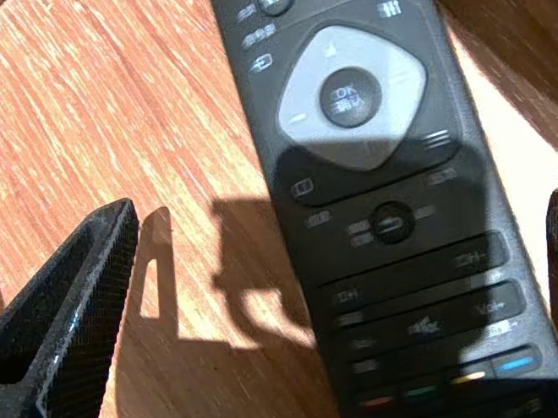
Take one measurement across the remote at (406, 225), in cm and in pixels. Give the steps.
True size ≈ 4.5 cm
Endpoints: (292, 263), (503, 193)
Size in the image = √((503 − 292)² + (263 − 193)²) = 222 px
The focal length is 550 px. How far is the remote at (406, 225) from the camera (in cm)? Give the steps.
Distance from the camera = focal length × true size ÷ size in the image = 550 × 4.5 ÷ 222 = 11.1 cm
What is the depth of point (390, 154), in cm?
11.3
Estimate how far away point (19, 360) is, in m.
0.08
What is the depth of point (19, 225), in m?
0.16
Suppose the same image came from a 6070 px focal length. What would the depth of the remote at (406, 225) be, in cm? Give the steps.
Distance from the camera = focal length × true size ÷ size in the image = 6070 × 4.5 ÷ 222 = 123.0 cm
